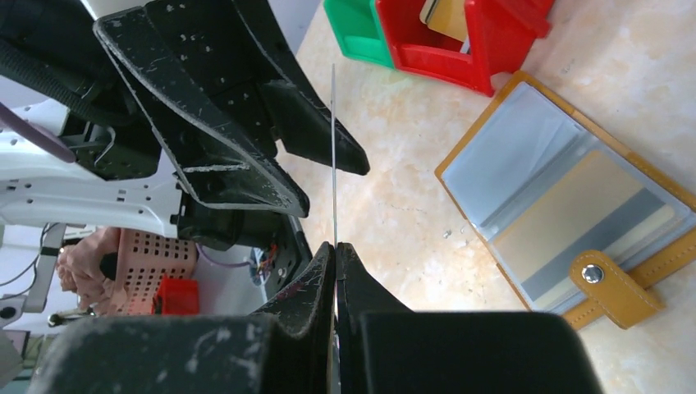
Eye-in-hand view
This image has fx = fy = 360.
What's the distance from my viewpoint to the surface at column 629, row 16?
Maybe 8.3 in.
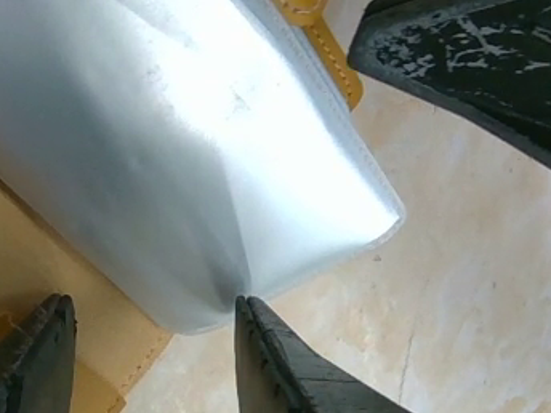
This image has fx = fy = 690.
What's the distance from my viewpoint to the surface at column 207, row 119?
Maybe 4.9 in.
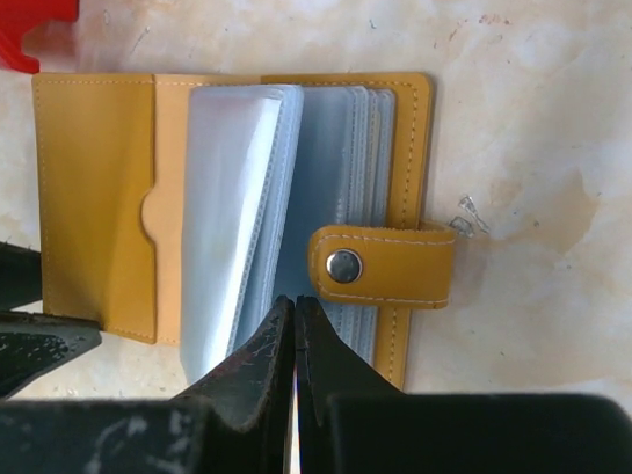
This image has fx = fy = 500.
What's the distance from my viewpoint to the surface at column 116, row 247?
Maybe 7.8 in.
